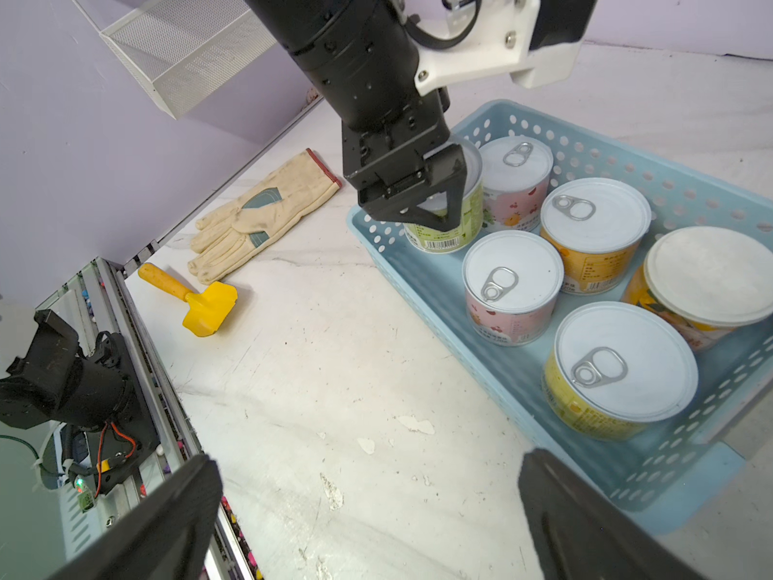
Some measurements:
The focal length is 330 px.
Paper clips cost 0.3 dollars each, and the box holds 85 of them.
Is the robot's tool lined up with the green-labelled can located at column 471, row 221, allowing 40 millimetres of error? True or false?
False
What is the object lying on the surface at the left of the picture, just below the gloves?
It is a small yellow hand tool with an orange-yellow handle, like a toy shovel.
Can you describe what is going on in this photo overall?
A black robot gripper is at a can in a light blue basket that holds several tins with pale lids. Nearby on the pale surface are cream-coloured work gloves and a small yellow tool. Part of another black mechanism with wires shows at the left.
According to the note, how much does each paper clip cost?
0.3 dollars
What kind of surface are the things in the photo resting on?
A whitish, worn, marble-look surface
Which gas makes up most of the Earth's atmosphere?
Nitrogen
